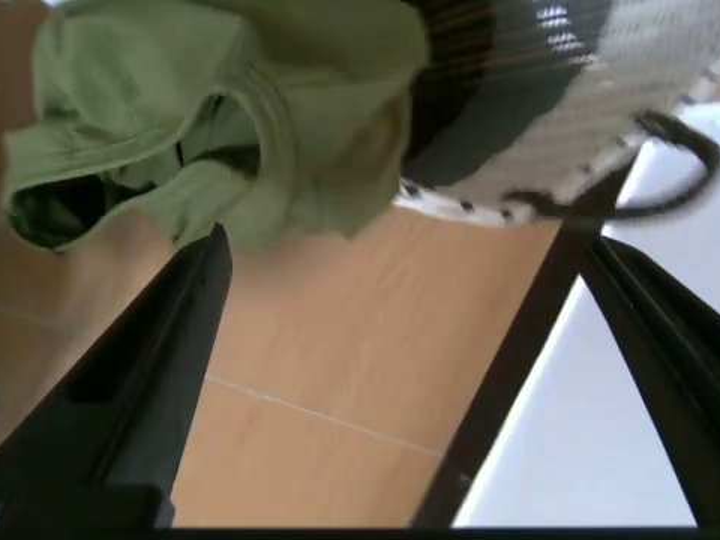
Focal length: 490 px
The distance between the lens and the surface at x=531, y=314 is 0.929 m.
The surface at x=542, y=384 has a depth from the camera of 0.871 m.
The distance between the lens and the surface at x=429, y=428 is 0.927 m.
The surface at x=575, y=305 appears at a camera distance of 0.871 m.
